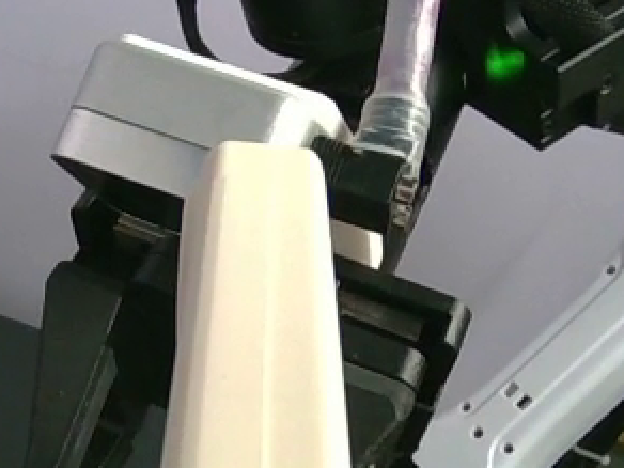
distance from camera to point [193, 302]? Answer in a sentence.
Along the camera's viewing axis, point [193, 302] is 0.082 metres out.
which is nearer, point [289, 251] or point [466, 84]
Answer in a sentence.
Out of point [289, 251] and point [466, 84], closest to the camera is point [289, 251].
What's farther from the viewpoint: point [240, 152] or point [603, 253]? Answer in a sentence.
In terms of distance to the camera, between point [240, 152] and point [603, 253] the larger belongs to point [603, 253].
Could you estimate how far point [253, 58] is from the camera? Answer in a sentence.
Along the camera's viewing axis, point [253, 58] is 0.697 metres out.
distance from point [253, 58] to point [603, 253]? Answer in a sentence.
The segment joining point [253, 58] and point [603, 253] has a length of 0.353 metres.
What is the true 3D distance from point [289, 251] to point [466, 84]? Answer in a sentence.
The segment joining point [289, 251] and point [466, 84] has a length of 0.209 metres.
